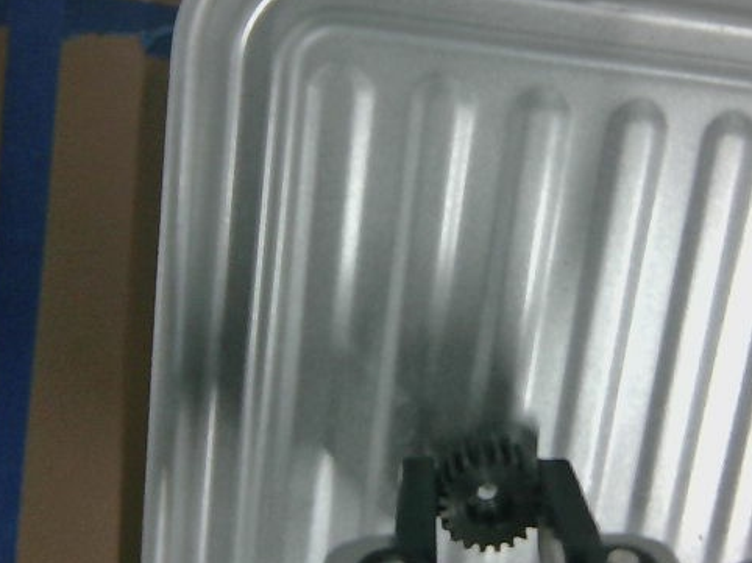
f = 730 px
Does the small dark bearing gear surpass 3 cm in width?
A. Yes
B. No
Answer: B
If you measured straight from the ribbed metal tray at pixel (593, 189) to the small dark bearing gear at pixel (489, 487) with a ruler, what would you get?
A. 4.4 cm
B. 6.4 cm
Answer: B
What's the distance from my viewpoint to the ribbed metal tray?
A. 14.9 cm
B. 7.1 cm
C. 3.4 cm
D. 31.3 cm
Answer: A
